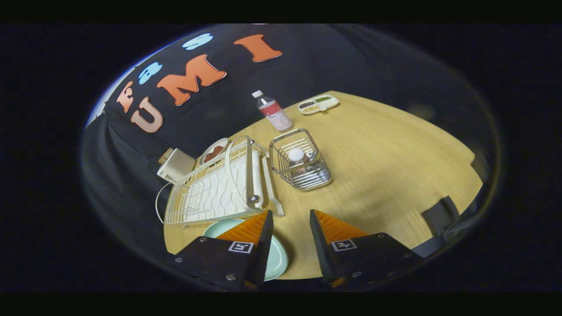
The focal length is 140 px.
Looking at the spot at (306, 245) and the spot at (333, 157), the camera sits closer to the spot at (306, 245).
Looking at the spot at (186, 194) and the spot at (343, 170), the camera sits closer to the spot at (343, 170).
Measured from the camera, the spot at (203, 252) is 62 mm away.
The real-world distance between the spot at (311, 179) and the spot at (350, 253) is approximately 208 mm.
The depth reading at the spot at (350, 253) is 61 mm.
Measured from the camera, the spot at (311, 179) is 267 mm away.
